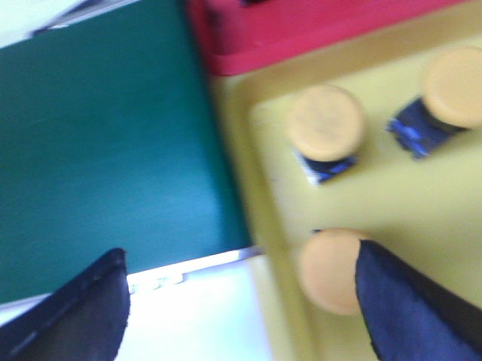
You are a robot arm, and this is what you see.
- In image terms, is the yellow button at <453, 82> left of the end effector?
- nope
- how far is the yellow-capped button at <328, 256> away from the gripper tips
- 6.2 cm
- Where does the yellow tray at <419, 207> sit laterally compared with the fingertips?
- right: 11.1 cm
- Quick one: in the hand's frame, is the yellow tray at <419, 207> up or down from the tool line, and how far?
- down: 3.4 cm
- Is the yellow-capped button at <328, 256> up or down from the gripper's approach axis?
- down
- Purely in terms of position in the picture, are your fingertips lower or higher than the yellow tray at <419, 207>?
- lower
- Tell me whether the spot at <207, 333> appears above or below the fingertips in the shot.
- below
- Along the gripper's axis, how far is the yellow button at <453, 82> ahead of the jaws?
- 7.9 cm
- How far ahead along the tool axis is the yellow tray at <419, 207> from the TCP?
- 11.8 cm
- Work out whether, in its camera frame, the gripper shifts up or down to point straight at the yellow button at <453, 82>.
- up
